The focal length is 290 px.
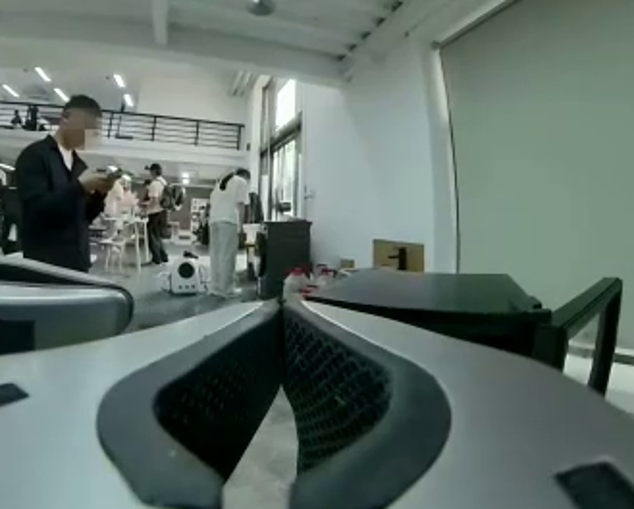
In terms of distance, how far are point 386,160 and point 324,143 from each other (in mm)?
1228

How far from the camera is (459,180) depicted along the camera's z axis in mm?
2055

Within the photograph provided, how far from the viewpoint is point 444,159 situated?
2037 mm

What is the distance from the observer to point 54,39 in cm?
150.3

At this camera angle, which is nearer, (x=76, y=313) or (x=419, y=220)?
(x=76, y=313)

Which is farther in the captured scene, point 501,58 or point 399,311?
point 501,58

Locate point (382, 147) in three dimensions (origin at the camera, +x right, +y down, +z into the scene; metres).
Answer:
(0.608, -0.933, 2.472)

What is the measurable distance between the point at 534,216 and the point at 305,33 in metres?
2.50

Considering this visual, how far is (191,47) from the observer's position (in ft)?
6.83

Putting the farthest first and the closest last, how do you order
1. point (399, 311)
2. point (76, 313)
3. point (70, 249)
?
point (70, 249) → point (399, 311) → point (76, 313)

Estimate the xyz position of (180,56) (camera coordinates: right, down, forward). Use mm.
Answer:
(-1301, -1801, 2113)

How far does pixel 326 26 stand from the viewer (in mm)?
2155

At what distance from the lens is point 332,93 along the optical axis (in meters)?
3.14

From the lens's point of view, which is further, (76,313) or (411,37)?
(411,37)

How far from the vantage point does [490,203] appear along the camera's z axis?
1.86 m

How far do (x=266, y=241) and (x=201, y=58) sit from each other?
1.98 meters

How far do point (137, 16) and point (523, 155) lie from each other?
3.30 metres

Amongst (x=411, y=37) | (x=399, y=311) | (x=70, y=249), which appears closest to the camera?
(x=399, y=311)

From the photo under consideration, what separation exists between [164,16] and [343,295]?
252.8 cm

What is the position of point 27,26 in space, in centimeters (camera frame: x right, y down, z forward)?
(-270.3, -187.8, 134.3)

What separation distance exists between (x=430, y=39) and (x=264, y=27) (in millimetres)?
1549

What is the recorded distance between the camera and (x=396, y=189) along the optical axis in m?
2.39

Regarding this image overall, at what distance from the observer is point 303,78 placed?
106.38 inches
